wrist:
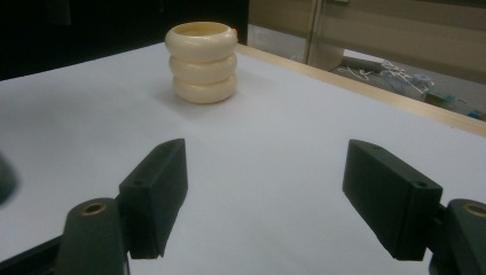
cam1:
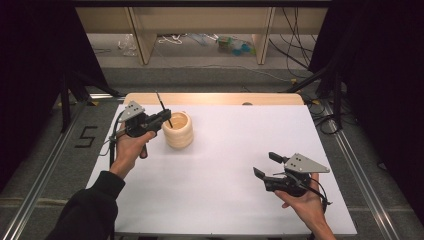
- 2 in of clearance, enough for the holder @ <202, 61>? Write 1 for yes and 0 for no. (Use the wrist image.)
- 0
